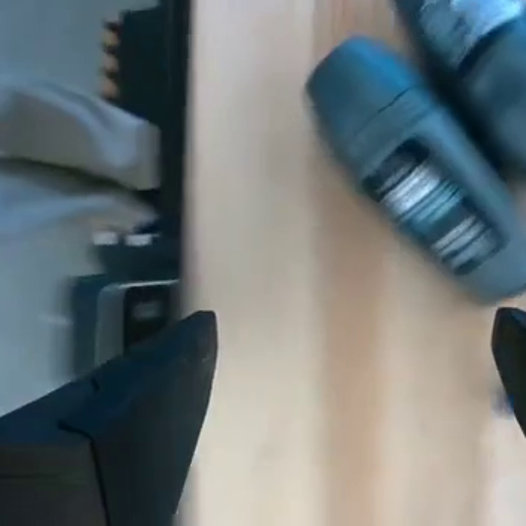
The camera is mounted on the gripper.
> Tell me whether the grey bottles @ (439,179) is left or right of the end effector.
right
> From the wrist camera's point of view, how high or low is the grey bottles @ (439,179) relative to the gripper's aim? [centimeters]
up 2.2
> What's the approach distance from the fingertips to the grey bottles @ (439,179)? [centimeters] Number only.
6.9
